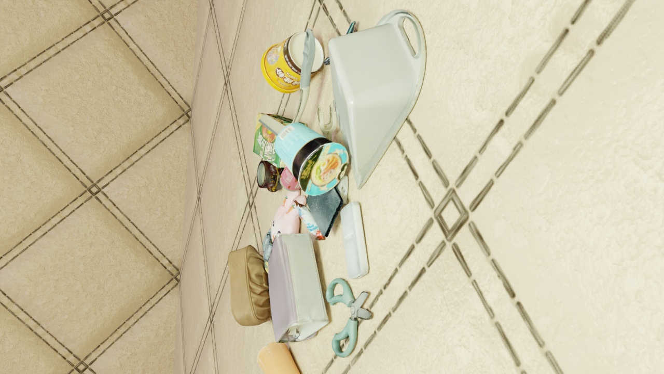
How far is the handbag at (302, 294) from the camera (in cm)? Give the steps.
Opposite edges: (284, 233), (303, 340)
Actual size ≈ 23.0 cm
Size in pixels = √((303 - 284)² + (340 - 233)²) = 109 px
Focal length ≈ 480 px
Depth = focal length · actual size / size in pixels = 480 · 23.0 / 109 = 101.3 cm
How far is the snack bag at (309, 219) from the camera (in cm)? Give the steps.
Opposite edges: (296, 200), (318, 240)
Actual size ≈ 9.5 cm
Size in pixels = √((318 - 296)² + (240 - 200)²) = 46 px
Depth = focal length · actual size / size in pixels = 480 · 9.5 / 46 = 99.1 cm
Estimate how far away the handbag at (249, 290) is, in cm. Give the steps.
Opposite edges: (245, 246), (252, 326)
Actual size ≈ 21.0 cm
Size in pixels = √((252 - 245)² + (326 - 246)²) = 80 px
Depth = focal length · actual size / size in pixels = 480 · 21.0 / 80 = 126.0 cm
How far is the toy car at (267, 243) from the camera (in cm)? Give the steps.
Opposite edges: (268, 230), (268, 261)
Actual size ≈ 8.0 cm
Size in pixels = 261 - 230 = 31 px
Depth = focal length · actual size / size in pixels = 480 · 8.0 / 31 = 123.9 cm
